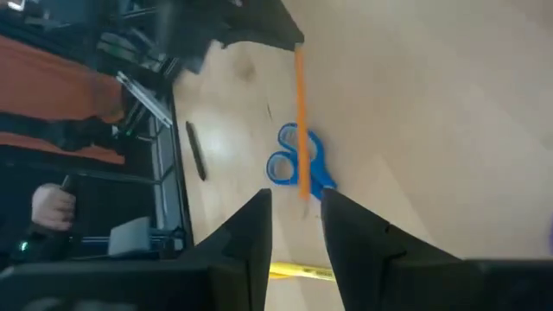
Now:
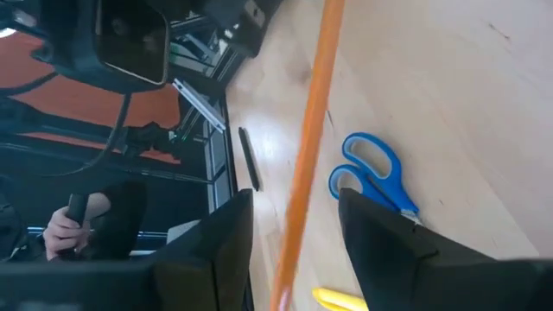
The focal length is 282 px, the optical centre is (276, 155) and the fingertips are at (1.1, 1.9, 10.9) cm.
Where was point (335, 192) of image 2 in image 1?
[272, 175]
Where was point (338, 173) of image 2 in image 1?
[274, 159]
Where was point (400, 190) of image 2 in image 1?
[323, 170]
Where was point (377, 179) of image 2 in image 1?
[305, 162]
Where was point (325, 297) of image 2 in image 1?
[271, 269]
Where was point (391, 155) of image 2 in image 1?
[316, 141]
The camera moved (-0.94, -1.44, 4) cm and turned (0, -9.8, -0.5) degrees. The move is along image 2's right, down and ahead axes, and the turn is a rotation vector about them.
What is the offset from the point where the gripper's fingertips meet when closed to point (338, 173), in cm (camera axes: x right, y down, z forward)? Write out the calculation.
Match in image 1: (274, 159)
Lens distortion: small
Corrected for the turn = (274, 159) rotated by (0, 9.8, 0.5) degrees = (323, 159)
Shift in x = 323 - 338 = -15 px
Pixels from centre = 323 - 276 = 47 px
Depth = (focal length * move right - pixels from centre * move ahead) / shift = (282 * (-0.94) - 47 * 4) / (-15) = (-265.08 - 188) / (-15) = -453.08 / (-15) = 30.2 cm
Right of the camera = (x - centre x) * depth / focal length = (338 - 276) * 30.2 / 282 = 6.6 cm
Down from the camera = (y - centre y) * depth / focal length = (173 - 155) * 30.2 / 282 = 1.9 cm
Offset = (right, down, depth) - fingertips = (6.6, 1.9, 30.2) - (1.1, 1.9, 10.9) = (5.5, 0.0, 19.3) cm
Between the fingers? no
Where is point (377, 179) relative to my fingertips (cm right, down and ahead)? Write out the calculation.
Match in image 1: (305, 162)
Lens distortion: small
Corrected for the turn = (305, 162) rotated by (0, 9.8, 0.5) degrees = (355, 163)
Shift in x = 355 - 377 = -22 px
Pixels from centre = 355 - 276 = 79 px
Depth = (focal length * move right - pixels from centre * move ahead) / shift = (282 * (-0.94) - 79 * 4) / (-22) = (-265.08 - 316) / (-22) = -581.08 / (-22) = 26.4 cm
Right of the camera = (x - centre x) * depth / focal length = (377 - 276) * 26.4 / 282 = 9.5 cm
Down from the camera = (y - centre y) * depth / focal length = (179 - 155) * 26.4 / 282 = 2.2 cm
Offset = (right, down, depth) - fingertips = (9.5, 2.2, 26.4) - (1.1, 1.9, 10.9) = (8.4, 0.3, 15.5) cm
Between the fingers? no
